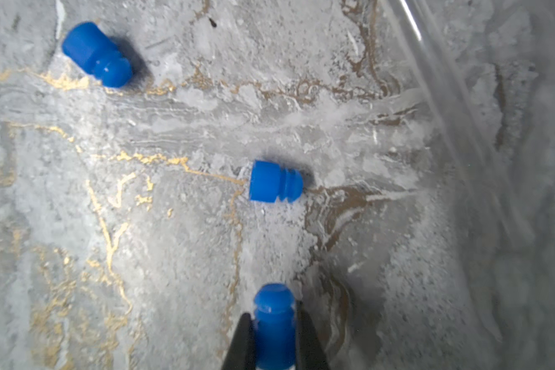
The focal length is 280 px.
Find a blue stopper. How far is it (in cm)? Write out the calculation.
Pixel: (90, 48)
Opposite edges: (84, 71), (113, 42)
Span in pixels = √((113 − 84)² + (71 − 42)²) = 41 px
Real span ≈ 1.5 cm
Distance from the camera = focal length × real span / span in pixels = 280 × 1.5 / 41 = 10.2 cm
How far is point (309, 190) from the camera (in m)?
0.124
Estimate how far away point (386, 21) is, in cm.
12.3
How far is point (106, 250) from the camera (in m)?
0.121
